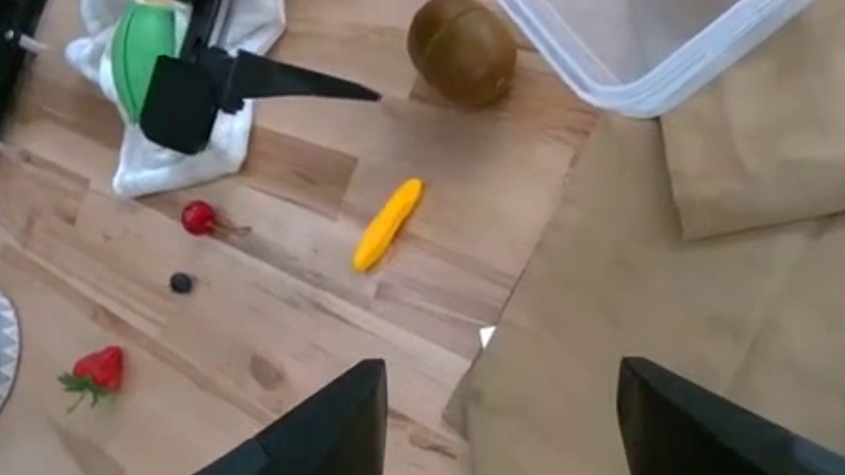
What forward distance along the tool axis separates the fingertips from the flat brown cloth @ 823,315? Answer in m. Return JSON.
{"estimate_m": 0.153}
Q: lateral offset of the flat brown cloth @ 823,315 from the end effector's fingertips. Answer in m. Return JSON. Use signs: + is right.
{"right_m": 0.153}
